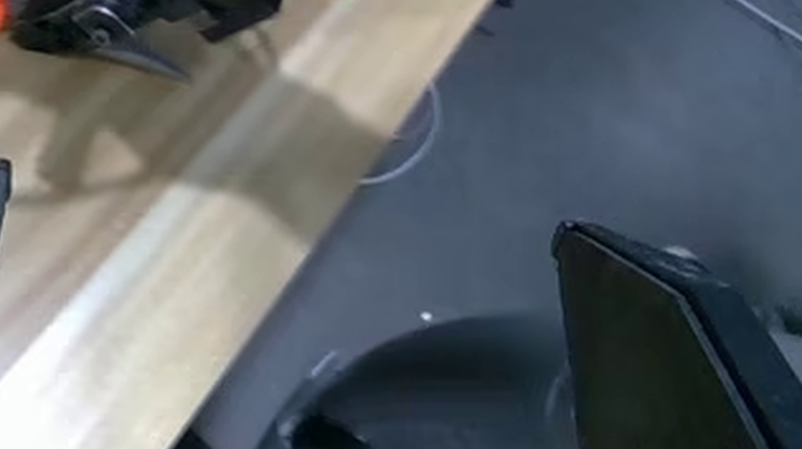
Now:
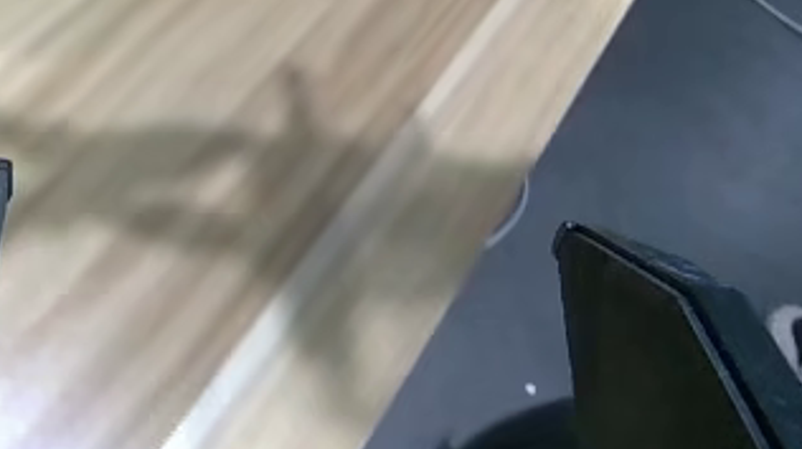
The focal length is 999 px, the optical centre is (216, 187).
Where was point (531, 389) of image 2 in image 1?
[427, 316]
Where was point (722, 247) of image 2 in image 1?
[618, 188]
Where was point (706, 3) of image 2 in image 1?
out of view
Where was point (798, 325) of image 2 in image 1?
hidden
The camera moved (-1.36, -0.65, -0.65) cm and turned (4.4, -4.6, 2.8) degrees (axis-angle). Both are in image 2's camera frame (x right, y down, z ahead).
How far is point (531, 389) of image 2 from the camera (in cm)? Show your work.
Match in image 1: (427, 316)
Lens distortion: small
Corrected for the turn = (427, 316) rotated by (-4.4, 4.6, -2.8) degrees = (524, 386)
Shift in x = 524 - 531 = -7 px, too small to triangulate
Depth by eye ≈ 105.4 cm
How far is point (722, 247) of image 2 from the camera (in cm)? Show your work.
Match in image 1: (618, 188)
Lens distortion: small
Corrected for the turn = (618, 188) rotated by (-4.4, 4.6, -2.8) degrees = (717, 244)
Shift in x = 717 - 722 = -5 px, too small to triangulate
Depth by eye ≈ 121.5 cm
